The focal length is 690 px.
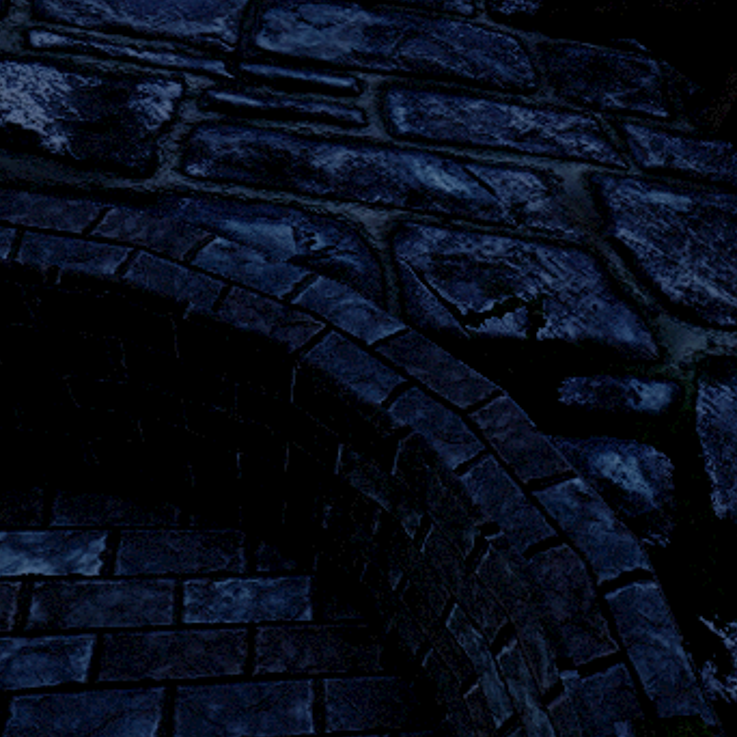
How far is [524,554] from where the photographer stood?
1.45m

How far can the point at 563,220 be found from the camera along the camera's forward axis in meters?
2.43

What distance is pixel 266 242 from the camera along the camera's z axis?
2.12 meters

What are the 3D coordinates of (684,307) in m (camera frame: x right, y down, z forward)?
(1.05, -0.20, 2.23)

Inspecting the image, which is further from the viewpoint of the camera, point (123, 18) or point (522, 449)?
point (123, 18)

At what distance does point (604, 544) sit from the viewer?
1495 mm

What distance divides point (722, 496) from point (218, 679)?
1.66m

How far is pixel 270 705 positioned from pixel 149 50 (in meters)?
2.32

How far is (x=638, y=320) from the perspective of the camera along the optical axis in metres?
2.15

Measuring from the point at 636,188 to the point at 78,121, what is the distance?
1.95 metres

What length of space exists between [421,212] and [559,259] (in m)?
0.48

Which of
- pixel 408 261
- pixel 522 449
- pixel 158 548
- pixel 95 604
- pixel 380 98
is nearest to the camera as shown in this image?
pixel 522 449

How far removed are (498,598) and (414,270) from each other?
1027mm

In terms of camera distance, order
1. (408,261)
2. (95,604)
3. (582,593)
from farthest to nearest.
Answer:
1. (95,604)
2. (408,261)
3. (582,593)

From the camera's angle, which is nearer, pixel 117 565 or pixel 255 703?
pixel 255 703

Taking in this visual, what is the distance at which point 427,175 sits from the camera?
2.47 m

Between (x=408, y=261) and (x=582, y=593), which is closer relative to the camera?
(x=582, y=593)

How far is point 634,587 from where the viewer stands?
1444 mm

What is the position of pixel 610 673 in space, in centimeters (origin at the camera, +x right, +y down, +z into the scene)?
(50, 63, 133)

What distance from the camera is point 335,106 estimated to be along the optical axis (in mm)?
2650

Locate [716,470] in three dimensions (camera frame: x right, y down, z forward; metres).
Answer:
(0.96, 0.28, 1.79)

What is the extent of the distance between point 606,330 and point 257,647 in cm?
156

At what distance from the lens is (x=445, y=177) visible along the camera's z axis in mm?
2477
